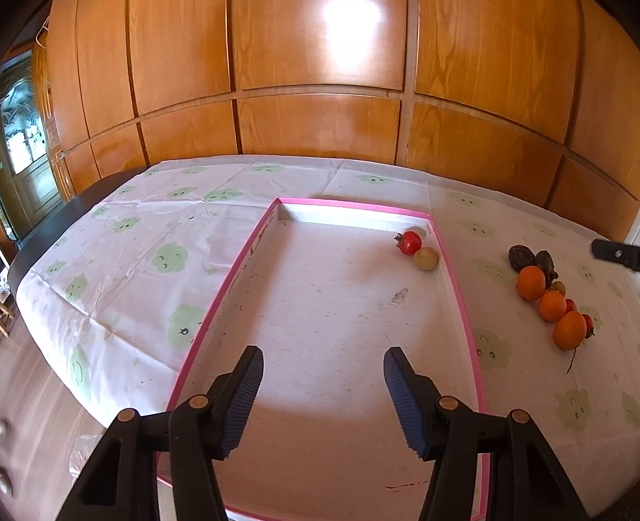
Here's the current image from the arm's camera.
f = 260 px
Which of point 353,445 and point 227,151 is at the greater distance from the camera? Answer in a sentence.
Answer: For point 353,445 versus point 227,151, the deeper object is point 227,151.
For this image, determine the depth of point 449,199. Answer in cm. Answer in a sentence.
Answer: The distance from the camera to point 449,199 is 39.6 centimeters.
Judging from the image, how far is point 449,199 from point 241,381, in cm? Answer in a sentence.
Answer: A string stretched from point 449,199 to point 241,381 would measure 42.6 centimeters.
